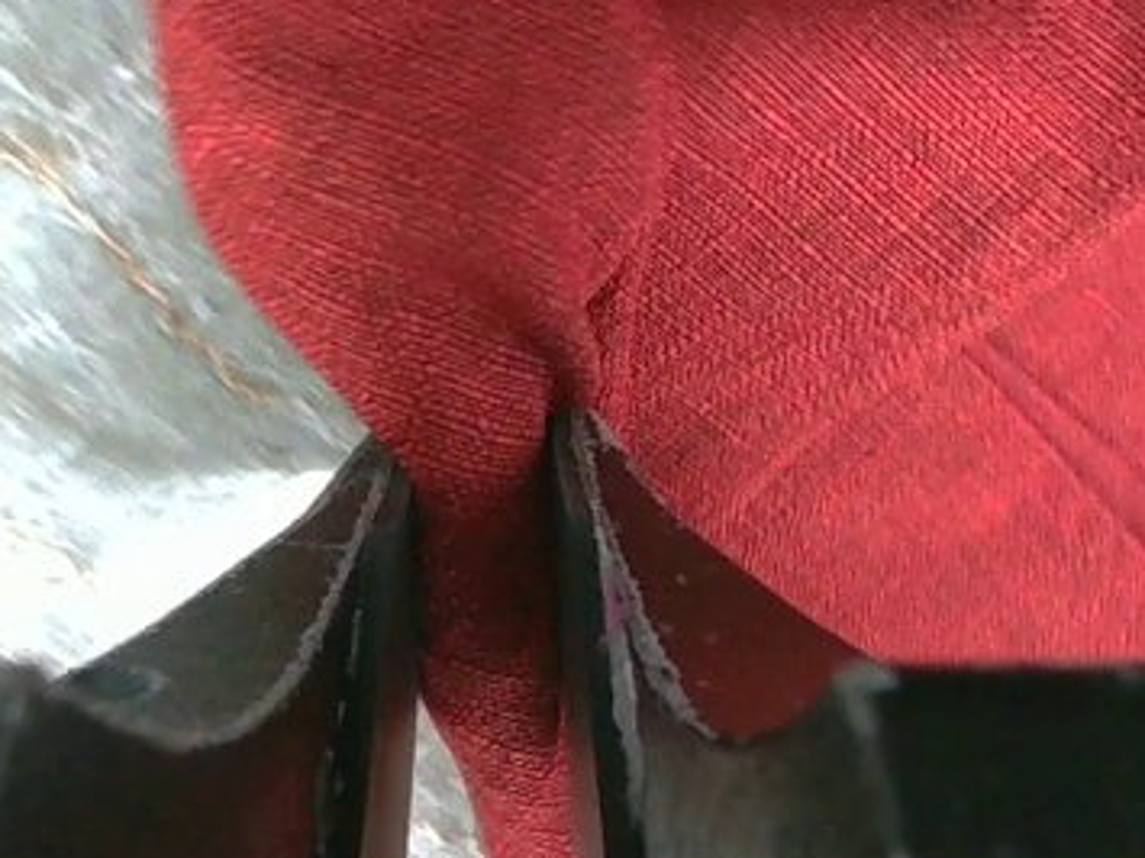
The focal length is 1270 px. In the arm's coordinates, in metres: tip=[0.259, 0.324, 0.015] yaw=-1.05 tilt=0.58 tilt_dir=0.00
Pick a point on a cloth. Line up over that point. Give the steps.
Cloth: at (1040, 269)
Going straight down, the gripper lands at: (484, 440)
Offset right in the picture ≈ 0.065 m
Offset up in the picture ≈ 0.018 m
Picture right, in the arm's axes = (cos(yaw), sin(yaw)) = (cos(-1.05), sin(-1.05)) = (0.498, -0.867)
Picture up, in the arm's axes = (-sin(yaw), cos(yaw)) = (0.867, 0.498)
Move = offset right · picture right + offset up · picture up = 0.065 · (0.498, -0.867) + 0.018 · (0.867, 0.498) = (0.048, -0.047) m
Target = tip + move = (0.259, 0.324) + (0.048, -0.047) = (0.307, 0.277) m
Length of the move = √(0.048² + (-0.047)²) = 0.067 m
Lined up to begin with (within 0.02 m)? 0.067 ≥ 0.02, so no
